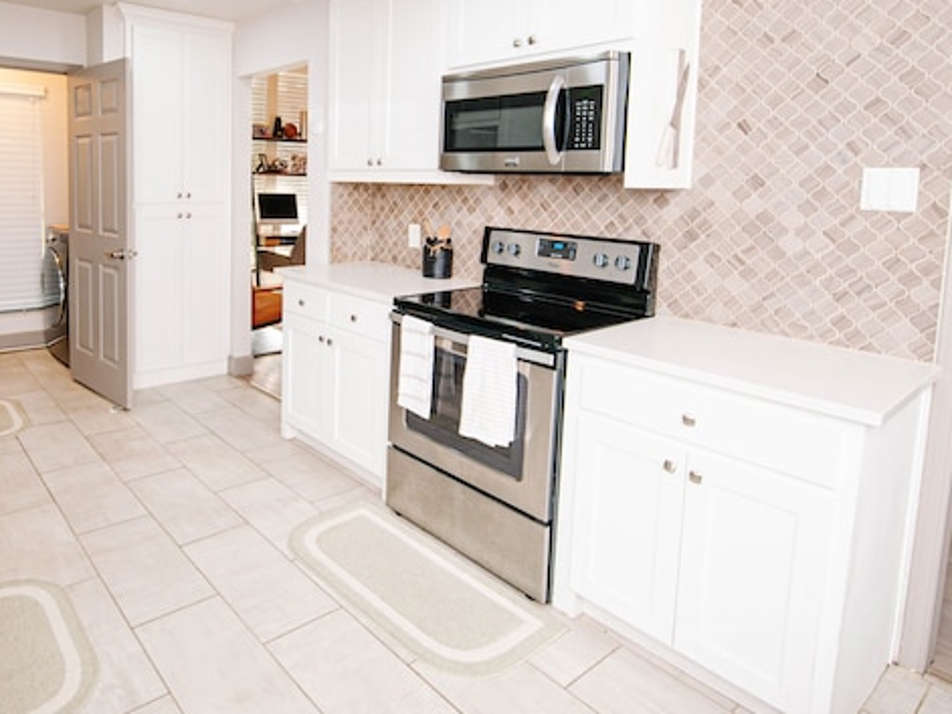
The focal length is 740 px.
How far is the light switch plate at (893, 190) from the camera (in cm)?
211.9
